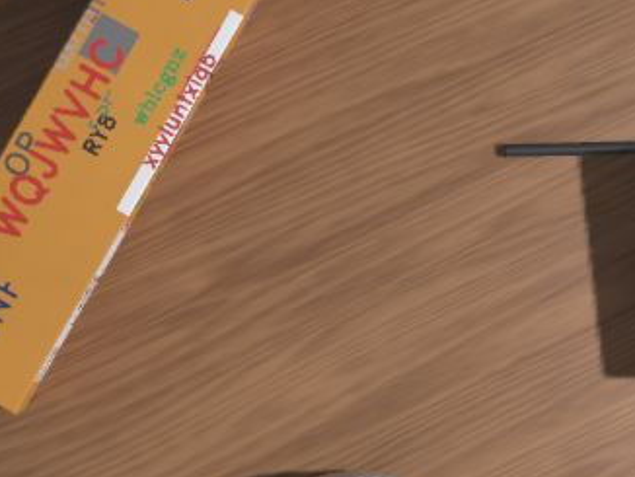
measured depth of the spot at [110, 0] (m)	0.662
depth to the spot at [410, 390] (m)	0.701
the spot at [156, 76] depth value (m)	0.662
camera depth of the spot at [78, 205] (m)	0.659
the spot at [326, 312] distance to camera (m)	0.700
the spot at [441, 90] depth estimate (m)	0.705
